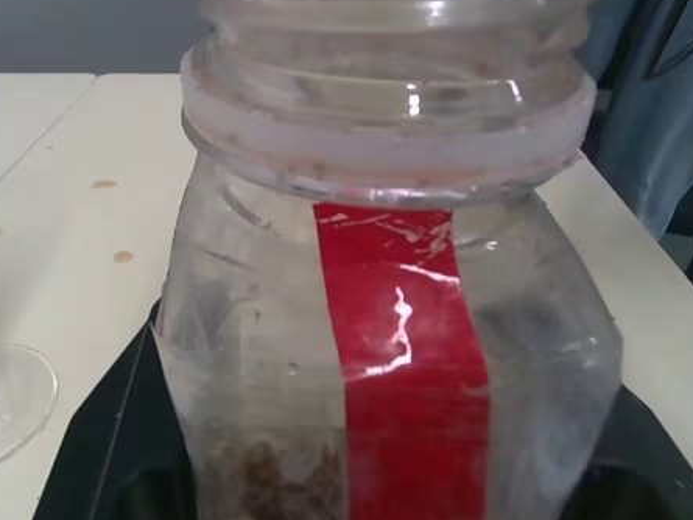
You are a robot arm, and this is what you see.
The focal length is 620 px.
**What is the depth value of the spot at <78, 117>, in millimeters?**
523

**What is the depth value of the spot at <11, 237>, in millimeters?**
364

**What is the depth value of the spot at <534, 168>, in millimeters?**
62

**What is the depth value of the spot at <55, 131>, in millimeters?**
499

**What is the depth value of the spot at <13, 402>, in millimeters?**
258

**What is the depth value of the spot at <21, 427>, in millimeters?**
248

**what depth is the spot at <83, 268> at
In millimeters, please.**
342

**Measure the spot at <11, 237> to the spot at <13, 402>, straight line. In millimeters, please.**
145

